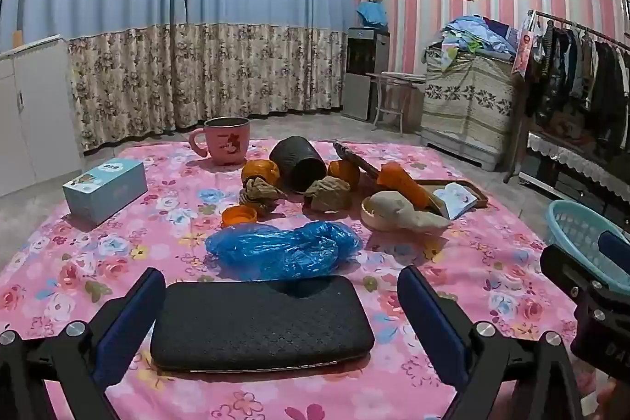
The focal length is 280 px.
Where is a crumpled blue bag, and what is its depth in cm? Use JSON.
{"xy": [284, 250], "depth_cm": 23.0}
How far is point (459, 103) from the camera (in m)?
1.794
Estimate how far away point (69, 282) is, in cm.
20.7
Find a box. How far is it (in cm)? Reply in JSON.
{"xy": [105, 190], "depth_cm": 30.7}
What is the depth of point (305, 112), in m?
3.048
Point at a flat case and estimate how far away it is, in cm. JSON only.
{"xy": [261, 323], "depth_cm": 17.7}
